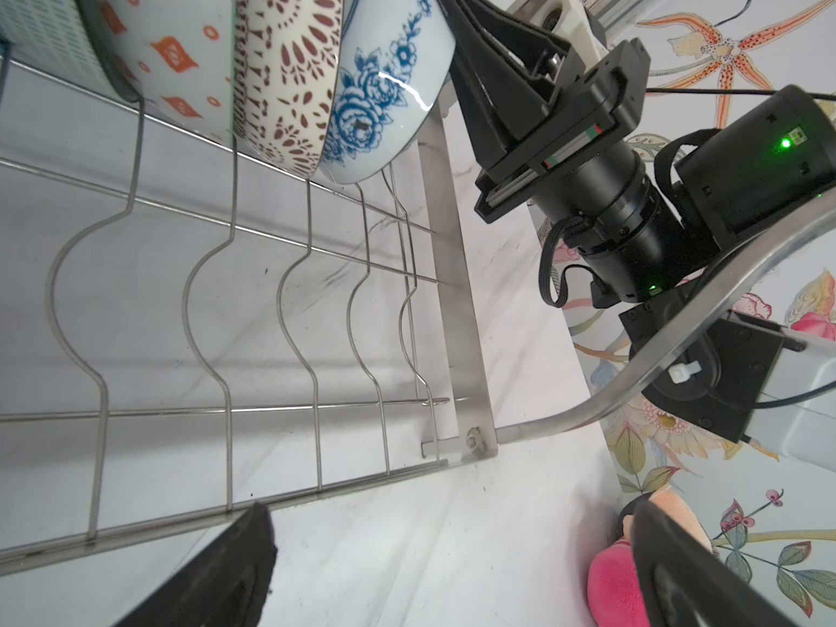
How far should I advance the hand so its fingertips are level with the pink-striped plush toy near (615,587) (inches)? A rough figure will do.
5 in
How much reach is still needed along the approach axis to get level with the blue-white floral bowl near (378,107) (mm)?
133 mm
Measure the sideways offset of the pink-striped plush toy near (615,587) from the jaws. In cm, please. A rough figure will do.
right: 15 cm
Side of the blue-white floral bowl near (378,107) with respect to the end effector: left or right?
left
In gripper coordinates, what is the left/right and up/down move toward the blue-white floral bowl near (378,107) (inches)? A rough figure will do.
left: 1 in, then up: 4 in
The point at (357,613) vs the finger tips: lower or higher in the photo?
lower
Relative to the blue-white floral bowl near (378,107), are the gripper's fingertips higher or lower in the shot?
lower
